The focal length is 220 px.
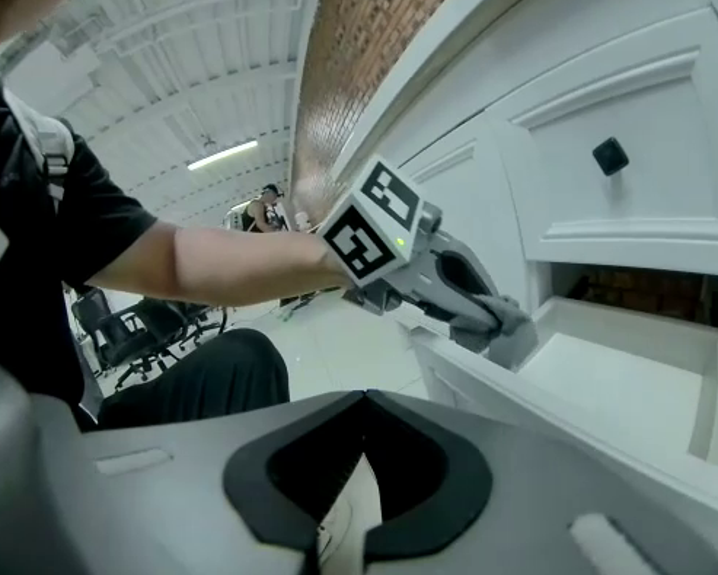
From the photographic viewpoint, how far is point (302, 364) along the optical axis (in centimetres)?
127.2

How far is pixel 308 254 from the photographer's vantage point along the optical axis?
0.226 meters

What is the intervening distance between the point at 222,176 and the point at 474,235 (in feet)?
16.885

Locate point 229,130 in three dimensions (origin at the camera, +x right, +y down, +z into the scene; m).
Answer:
(-2.132, -2.552, 2.867)

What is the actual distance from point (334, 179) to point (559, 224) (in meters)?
0.730

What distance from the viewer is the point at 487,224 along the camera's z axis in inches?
12.43

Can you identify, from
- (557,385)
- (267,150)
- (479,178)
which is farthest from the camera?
(267,150)

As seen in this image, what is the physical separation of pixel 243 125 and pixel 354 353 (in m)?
3.923

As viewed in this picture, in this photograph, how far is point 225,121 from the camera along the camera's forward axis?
2616mm

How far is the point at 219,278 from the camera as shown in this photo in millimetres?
242

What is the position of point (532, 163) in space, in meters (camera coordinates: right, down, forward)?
(0.211, -0.152, 0.206)

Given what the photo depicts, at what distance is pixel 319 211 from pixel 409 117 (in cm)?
324.9

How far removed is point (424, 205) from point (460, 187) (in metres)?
0.208

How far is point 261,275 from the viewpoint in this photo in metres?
0.239

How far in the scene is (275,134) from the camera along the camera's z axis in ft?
11.061

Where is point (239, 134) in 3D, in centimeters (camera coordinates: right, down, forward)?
(-206.3, -260.7, 308.7)

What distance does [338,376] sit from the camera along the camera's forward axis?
103.0 centimetres

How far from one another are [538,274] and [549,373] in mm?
145

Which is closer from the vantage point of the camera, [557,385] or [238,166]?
[557,385]

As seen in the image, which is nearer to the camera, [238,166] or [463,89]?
[463,89]

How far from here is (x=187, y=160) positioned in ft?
10.111

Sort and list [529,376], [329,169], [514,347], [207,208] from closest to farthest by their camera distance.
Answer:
[514,347] < [529,376] < [329,169] < [207,208]
